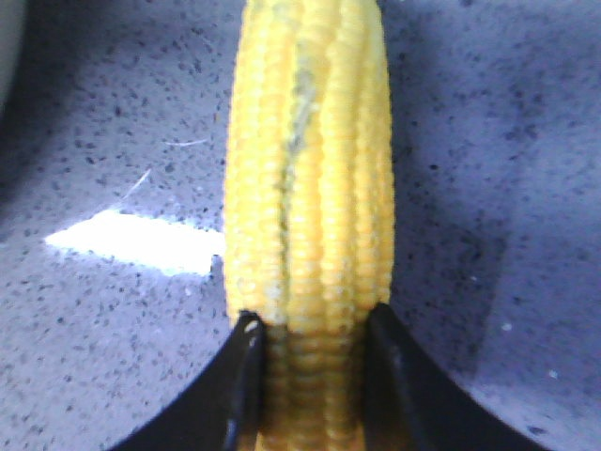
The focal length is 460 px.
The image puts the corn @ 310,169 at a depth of one hundred six millimetres.
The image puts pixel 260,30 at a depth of one hundred fourteen millimetres.
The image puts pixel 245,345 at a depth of ninety-two millimetres.
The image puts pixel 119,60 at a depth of one hundred sixty-three millimetres.
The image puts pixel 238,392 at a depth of seventy-seven millimetres.
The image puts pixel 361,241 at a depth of one hundred eight millimetres.
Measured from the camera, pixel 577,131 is one hundred fifty-eight millimetres away.
